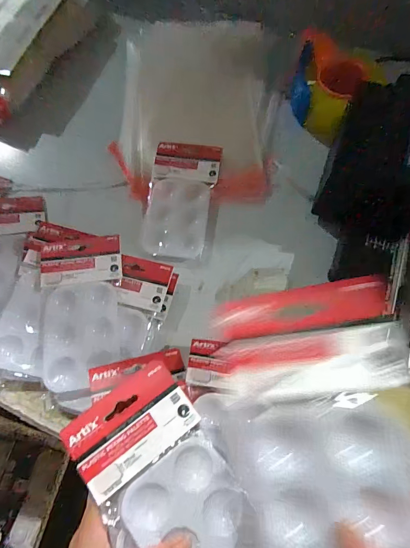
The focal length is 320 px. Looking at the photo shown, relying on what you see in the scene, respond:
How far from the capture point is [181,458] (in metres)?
0.262

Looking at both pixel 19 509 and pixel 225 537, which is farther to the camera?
pixel 19 509

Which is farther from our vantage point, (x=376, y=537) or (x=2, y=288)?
(x=2, y=288)

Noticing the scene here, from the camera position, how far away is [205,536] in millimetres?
253

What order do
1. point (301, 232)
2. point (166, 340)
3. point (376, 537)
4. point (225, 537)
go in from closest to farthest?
point (376, 537)
point (225, 537)
point (166, 340)
point (301, 232)

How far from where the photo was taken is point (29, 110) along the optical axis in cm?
51.8

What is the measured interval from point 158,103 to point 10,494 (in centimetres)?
85.7

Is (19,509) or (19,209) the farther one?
(19,509)

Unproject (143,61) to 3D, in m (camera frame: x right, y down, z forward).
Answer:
(-0.108, -0.374, 0.555)

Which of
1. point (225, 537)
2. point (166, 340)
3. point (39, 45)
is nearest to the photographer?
point (225, 537)

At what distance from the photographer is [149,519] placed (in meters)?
0.252

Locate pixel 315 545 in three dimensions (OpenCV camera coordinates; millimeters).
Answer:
(63, 155, 181)

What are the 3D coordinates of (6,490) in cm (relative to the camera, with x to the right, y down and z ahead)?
(-43.4, 47.3, 69.0)

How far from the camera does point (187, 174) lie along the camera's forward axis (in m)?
0.475

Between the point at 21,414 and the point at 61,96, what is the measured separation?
49.9 cm

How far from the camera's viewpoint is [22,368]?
1.192 ft

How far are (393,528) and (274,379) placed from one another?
3.82 inches

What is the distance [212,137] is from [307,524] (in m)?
0.489

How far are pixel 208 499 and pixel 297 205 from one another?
369mm

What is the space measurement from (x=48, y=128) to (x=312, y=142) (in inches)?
17.04

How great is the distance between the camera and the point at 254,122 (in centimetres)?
51.6

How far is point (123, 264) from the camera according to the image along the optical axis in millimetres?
411

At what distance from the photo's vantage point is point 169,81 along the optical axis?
54.1 centimetres
